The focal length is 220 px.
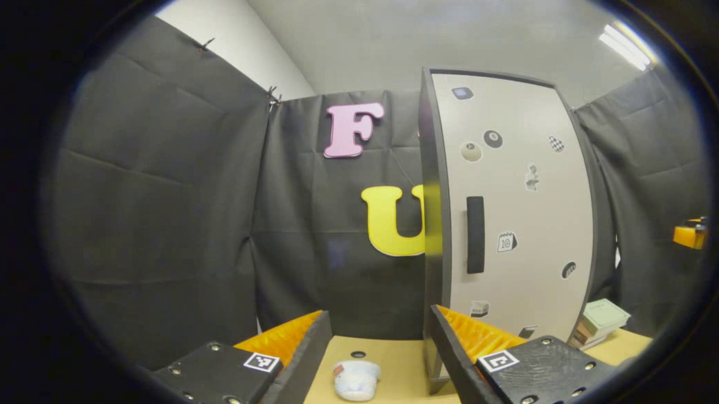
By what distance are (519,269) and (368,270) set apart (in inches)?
24.19

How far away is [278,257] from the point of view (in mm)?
901

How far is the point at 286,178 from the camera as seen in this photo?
993mm

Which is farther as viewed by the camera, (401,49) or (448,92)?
(401,49)

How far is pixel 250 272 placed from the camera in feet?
2.812

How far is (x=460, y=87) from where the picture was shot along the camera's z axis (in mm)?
437

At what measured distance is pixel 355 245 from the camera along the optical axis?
88.5cm

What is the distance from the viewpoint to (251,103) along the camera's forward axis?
38.12 inches

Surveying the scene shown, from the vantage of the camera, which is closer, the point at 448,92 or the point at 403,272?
the point at 448,92

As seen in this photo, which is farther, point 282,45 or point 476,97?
point 282,45

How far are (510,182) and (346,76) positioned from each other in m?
2.589

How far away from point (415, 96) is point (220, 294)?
144.0 centimetres

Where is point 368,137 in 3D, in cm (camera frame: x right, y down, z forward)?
(4.1, -35.8, 103.0)

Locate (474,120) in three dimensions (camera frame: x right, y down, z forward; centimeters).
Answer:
(25.2, -20.9, 41.1)

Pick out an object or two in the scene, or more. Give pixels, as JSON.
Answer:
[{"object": "white cup", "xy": [356, 379]}]

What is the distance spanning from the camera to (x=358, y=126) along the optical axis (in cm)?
104.9

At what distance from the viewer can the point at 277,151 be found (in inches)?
40.51

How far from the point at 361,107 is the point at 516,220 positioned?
3.259ft
